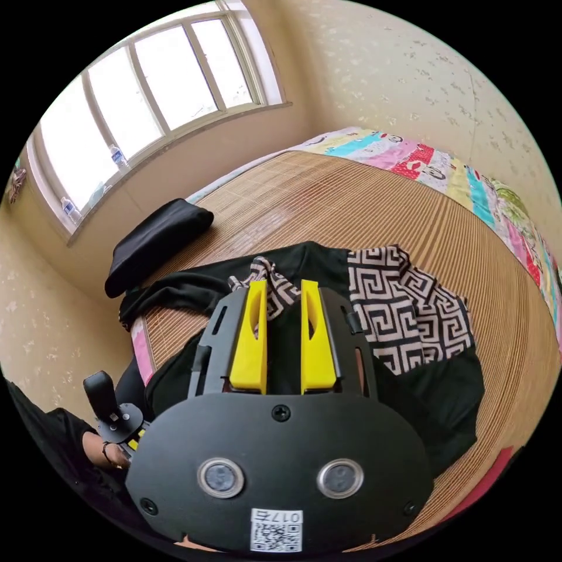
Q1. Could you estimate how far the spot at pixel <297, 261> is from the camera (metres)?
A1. ~0.244 metres

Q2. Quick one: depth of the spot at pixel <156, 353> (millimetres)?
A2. ~225 millimetres

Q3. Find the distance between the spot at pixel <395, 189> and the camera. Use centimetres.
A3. ~32.1 centimetres

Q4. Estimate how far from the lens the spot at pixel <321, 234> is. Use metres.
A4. ~0.283 metres

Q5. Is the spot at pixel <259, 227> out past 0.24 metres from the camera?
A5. Yes

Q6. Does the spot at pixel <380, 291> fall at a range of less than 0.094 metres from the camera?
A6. No

